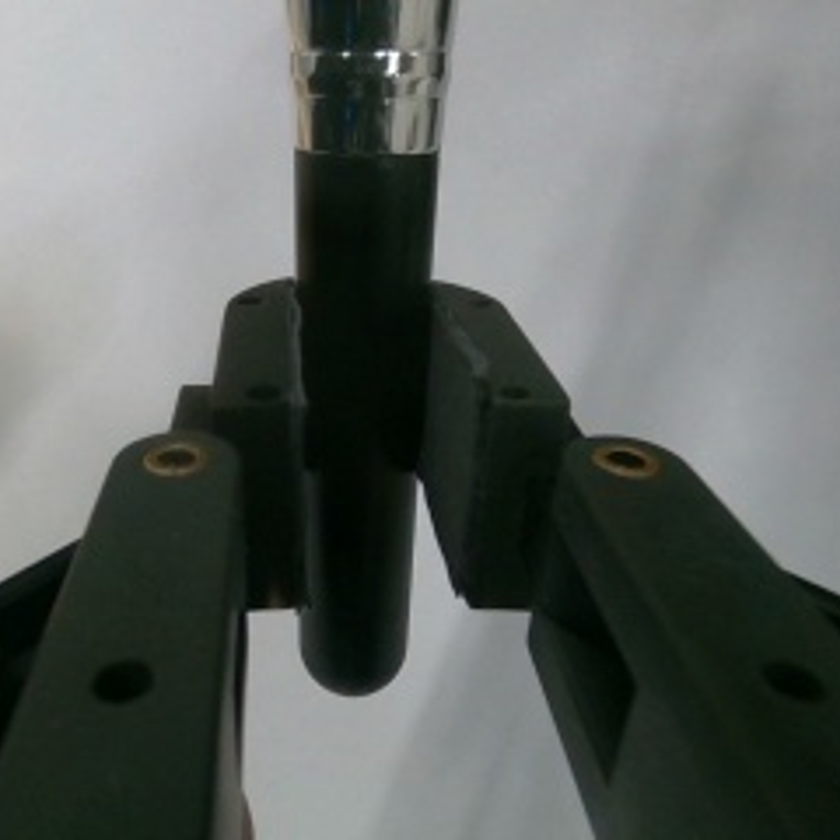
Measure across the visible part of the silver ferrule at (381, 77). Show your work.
Real span: about 1.9 cm
Edges: (295, 77), (442, 77)
Apparent span = 442 - 295 = 147 px
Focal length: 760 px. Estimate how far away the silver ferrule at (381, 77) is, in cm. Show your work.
Depth = focal length * real span / apparent span = 760 * 1.9 / 147 = 9.8 cm
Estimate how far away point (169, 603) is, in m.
0.062
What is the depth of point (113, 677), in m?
0.056
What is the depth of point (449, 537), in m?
0.097
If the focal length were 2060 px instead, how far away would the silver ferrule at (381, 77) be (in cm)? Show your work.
Depth = focal length * real span / apparent span = 2060 * 1.9 / 147 = 26.6 cm
